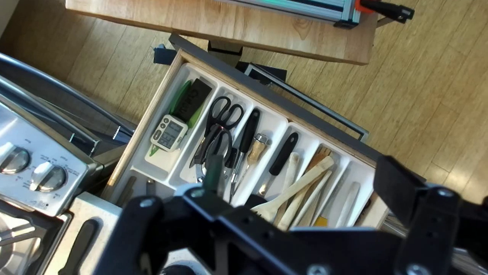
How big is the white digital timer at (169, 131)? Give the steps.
True size ≈ 8.5 cm
Opposite edges: (160, 148), (178, 118)
Size in pixels = √((178 − 160)² + (148 − 118)²) = 35 px
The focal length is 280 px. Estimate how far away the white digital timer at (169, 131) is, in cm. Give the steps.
Distance = focal length × true size / size in pixels = 280 × 8.5 / 35 = 68.0 cm
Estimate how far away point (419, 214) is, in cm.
9.6
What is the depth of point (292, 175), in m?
0.698
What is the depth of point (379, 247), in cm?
8.9
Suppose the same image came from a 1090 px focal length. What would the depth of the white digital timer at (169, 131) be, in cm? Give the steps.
Distance = focal length × true size / size in pixels = 1090 × 8.5 / 35 = 264.7 cm
